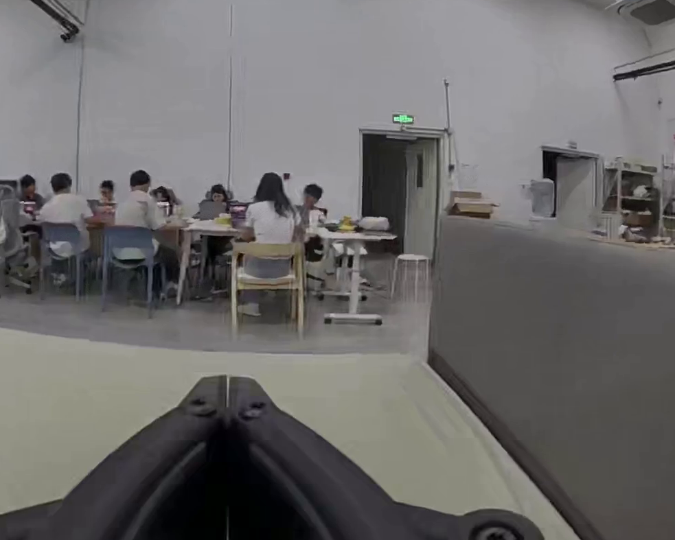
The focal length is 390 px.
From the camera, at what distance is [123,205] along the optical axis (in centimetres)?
296.7

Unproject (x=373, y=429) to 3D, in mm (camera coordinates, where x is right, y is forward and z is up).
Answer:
(107, 964, -405)

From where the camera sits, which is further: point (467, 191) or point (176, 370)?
point (467, 191)

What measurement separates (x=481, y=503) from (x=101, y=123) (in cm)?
678.9

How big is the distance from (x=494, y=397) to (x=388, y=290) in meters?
3.824

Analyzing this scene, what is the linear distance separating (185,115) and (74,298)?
11.913 feet

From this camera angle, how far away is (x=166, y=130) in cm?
553.2

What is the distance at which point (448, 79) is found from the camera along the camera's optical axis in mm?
6387

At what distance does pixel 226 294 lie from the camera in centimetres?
411.9

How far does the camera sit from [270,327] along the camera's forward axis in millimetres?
3201

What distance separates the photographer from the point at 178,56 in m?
5.341

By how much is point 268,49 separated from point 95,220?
4.229 meters

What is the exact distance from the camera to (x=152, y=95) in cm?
537.1

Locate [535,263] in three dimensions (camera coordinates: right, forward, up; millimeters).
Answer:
(454, 837, 2)

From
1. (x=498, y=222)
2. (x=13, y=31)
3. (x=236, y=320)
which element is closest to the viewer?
(x=498, y=222)

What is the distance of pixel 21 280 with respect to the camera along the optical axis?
328.4 centimetres

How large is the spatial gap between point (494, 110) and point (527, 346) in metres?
7.064

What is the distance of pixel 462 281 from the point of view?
1206 mm

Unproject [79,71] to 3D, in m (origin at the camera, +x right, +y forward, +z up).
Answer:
(-4.235, 4.984, 3.387)

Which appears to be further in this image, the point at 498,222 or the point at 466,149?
the point at 466,149

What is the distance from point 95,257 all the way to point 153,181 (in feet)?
8.578

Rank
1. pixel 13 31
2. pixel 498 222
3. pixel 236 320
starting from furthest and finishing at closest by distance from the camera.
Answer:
1. pixel 13 31
2. pixel 236 320
3. pixel 498 222

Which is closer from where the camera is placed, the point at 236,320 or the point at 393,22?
the point at 236,320
